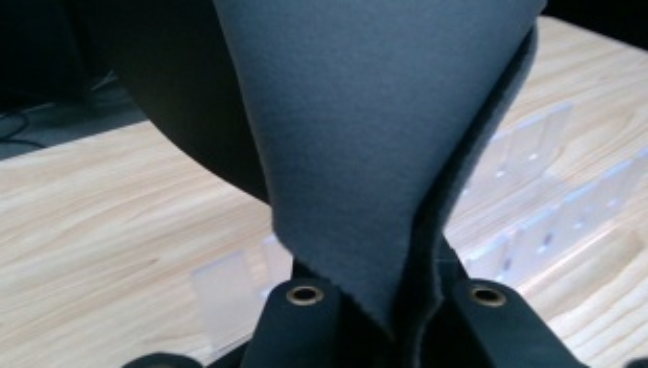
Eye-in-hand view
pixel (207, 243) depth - 0.31 metres
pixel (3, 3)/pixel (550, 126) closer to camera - pixel (550, 126)
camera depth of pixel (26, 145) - 1.50 metres
